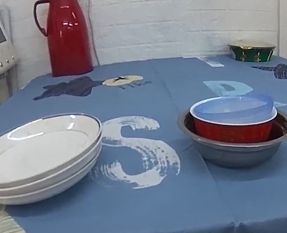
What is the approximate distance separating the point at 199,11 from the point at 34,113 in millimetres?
684

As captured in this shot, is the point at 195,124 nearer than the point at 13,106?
Yes

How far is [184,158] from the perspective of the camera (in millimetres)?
382

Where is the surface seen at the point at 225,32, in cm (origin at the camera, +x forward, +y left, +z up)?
(105.7, -28.7, 30.7)

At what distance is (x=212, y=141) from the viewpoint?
332mm

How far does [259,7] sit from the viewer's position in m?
1.025

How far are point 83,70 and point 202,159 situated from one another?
68.2 centimetres

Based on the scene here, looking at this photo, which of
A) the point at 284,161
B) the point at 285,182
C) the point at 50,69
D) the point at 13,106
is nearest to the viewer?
the point at 285,182

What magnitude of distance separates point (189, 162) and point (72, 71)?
2.234 feet

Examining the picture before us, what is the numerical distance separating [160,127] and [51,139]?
16.9 cm

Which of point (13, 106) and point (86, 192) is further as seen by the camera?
point (13, 106)

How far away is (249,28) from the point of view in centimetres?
105.2

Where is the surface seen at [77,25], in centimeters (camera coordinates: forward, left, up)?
(93.8, 20.9, 29.2)

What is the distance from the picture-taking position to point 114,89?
0.731 m

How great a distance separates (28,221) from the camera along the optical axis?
28.9 centimetres

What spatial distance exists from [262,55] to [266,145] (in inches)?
27.68

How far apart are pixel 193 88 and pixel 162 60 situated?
381mm

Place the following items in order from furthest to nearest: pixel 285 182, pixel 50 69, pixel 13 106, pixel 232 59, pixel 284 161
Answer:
pixel 50 69, pixel 232 59, pixel 13 106, pixel 284 161, pixel 285 182

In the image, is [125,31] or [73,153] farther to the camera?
[125,31]

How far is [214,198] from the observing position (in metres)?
0.298

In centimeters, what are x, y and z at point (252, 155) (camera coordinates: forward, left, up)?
(32.9, -12.1, -4.2)

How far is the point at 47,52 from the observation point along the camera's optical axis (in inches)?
41.22

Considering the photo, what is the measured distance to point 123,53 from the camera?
106.8 cm
